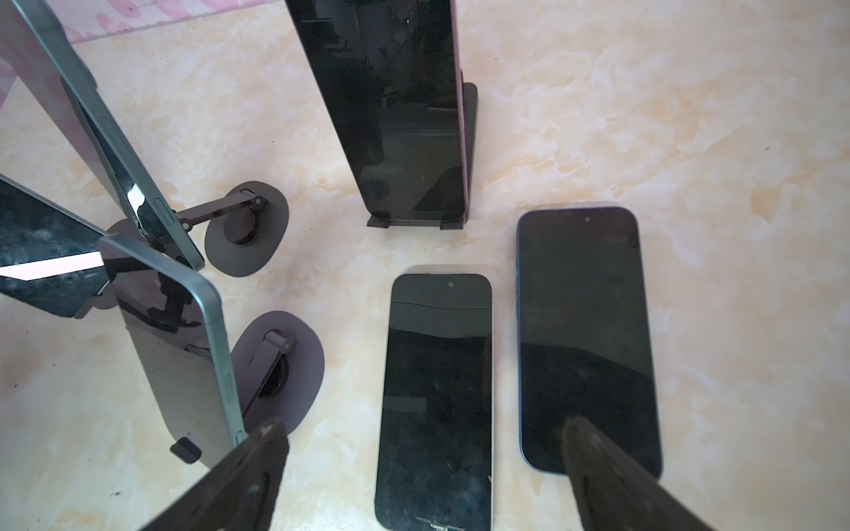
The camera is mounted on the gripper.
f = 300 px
Query: Should the robot shift its gripper right or left to make more space between the gripper and the dark phone at (585, 352)?
Result: left
Query: Can you tell me if the teal phone at (169, 301) is right or left of the dark phone at (585, 352) in this shot?
Result: left
Query: In which vertical direction, as seen in the image, should the gripper move to get closer to the teal phone at (169, 301)?
Result: up
